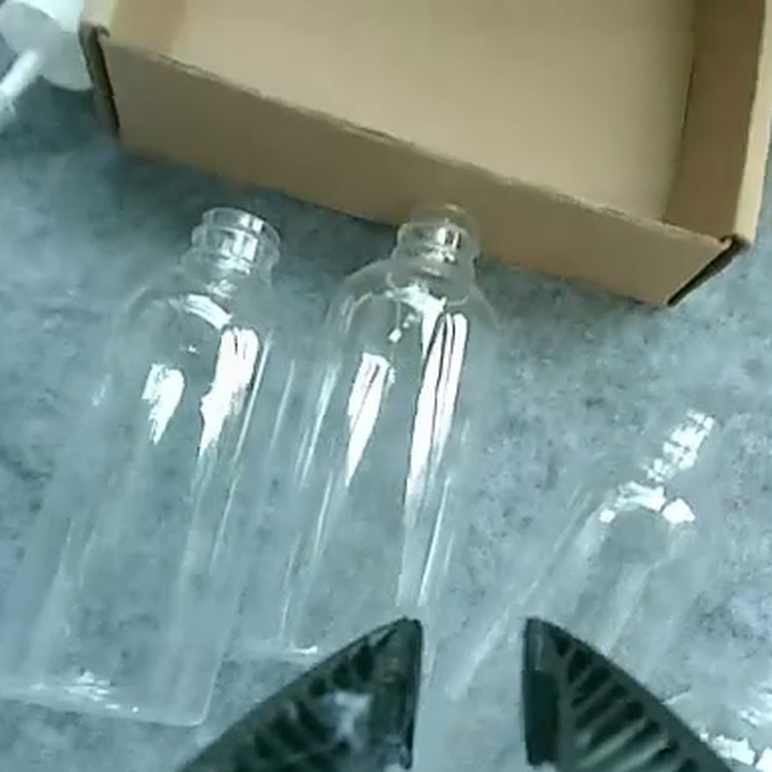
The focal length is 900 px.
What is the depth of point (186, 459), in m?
0.208
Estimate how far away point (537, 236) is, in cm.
22.7
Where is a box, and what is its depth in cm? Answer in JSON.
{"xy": [437, 100], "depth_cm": 24.3}
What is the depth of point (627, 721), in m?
0.106
